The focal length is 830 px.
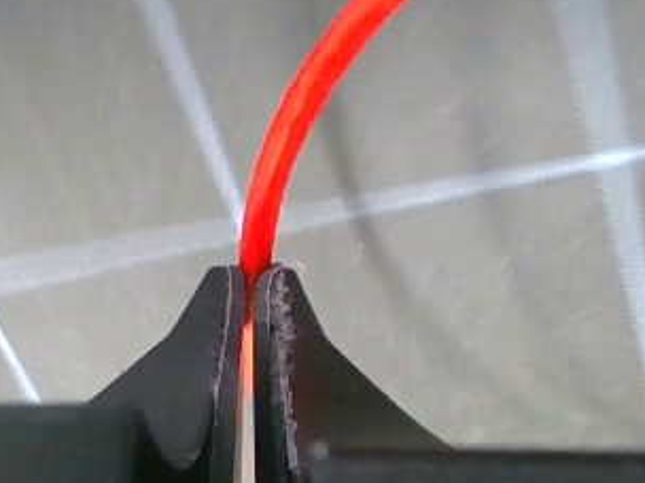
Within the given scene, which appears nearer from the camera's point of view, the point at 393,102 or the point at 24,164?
the point at 393,102

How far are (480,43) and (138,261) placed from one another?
129 millimetres

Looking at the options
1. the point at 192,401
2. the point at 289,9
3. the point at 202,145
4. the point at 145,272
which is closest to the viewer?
the point at 192,401

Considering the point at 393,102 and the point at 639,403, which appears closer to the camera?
the point at 393,102

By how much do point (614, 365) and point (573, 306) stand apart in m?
0.023

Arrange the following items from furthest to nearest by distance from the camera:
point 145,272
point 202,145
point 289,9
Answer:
point 145,272 > point 202,145 > point 289,9

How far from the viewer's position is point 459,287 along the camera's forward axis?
0.246 meters

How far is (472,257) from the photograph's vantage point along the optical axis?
0.788ft

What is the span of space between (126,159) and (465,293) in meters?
0.109

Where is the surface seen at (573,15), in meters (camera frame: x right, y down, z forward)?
(0.060, -0.054, 0.200)

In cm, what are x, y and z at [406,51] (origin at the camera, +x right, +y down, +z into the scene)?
(2.1, -4.9, 21.4)

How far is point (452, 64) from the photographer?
213 millimetres

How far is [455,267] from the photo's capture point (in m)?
0.243

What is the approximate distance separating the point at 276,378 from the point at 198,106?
0.506 feet

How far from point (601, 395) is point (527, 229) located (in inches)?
2.32

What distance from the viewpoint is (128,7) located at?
0.738ft

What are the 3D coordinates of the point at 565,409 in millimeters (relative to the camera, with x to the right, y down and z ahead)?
(73, 50, 259)

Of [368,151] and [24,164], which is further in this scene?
[24,164]

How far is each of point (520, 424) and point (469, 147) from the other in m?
0.095

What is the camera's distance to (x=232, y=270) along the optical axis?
5.54 inches

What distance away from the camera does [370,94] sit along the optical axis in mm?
222

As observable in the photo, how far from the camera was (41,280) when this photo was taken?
0.283 metres

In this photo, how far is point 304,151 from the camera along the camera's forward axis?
0.235 m
